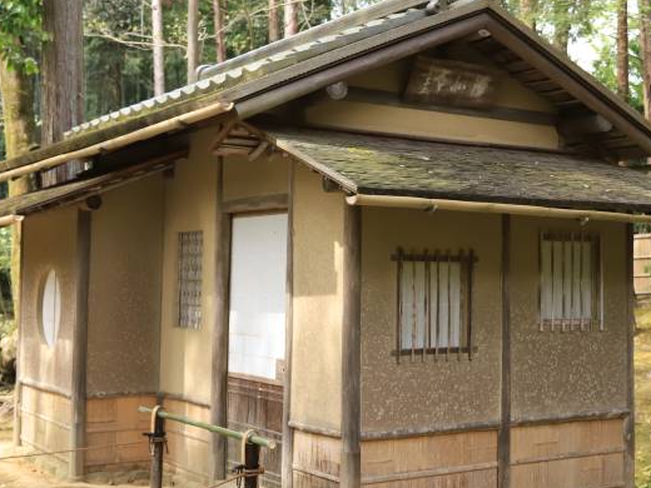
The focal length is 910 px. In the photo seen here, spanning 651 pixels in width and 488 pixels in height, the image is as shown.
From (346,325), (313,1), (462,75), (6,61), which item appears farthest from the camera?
(313,1)

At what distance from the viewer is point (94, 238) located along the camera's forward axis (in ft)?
33.7

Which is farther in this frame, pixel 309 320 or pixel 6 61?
pixel 6 61

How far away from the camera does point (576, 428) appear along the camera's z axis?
9.15 metres

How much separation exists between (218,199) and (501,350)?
10.7 ft

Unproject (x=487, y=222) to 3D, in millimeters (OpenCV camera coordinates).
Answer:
(1551, -210, 8665)

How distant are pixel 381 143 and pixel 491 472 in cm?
325

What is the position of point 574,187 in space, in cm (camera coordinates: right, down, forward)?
(230, -53, 838)

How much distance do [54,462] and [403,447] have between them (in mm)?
4809

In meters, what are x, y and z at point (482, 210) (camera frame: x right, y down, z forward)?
(1.26, -0.27, 7.28)

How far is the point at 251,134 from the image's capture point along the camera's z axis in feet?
26.4

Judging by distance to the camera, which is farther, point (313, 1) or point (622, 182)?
point (313, 1)

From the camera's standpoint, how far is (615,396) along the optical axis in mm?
9457

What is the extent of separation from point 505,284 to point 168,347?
400 centimetres

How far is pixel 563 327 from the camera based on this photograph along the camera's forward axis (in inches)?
360

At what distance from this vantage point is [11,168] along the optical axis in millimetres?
11237

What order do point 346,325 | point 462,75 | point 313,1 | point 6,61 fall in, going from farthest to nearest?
1. point 313,1
2. point 6,61
3. point 462,75
4. point 346,325

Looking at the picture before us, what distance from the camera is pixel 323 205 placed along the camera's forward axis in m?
8.00

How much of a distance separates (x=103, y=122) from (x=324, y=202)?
4.45 m

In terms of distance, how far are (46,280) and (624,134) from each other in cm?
707

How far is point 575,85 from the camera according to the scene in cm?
916

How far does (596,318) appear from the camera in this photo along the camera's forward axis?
9.39 meters
